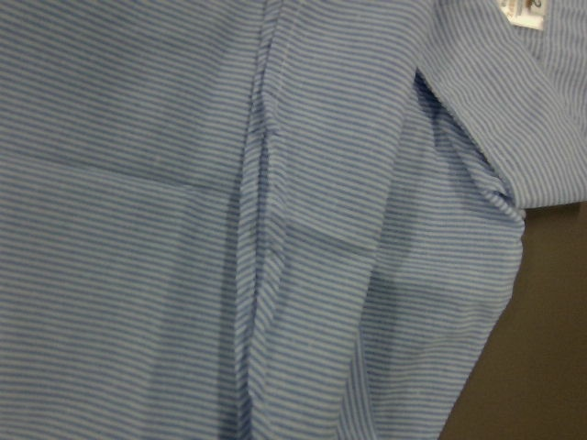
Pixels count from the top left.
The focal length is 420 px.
Query: Work out how far the spot at (68, 247) is from the spot at (191, 40). Report lengths in inches.
Result: 3.7 inches.
Query: Find out if the spot at (263, 238) is farther than 4 inches from the camera
Result: Yes.
Query: i need the depth for the spot at (191, 40)
Report lengths in inches.
Result: 6.7 inches.
Query: Find the distance between the spot at (68, 247) and the camera. Report lengths in inches.
Result: 6.2 inches.
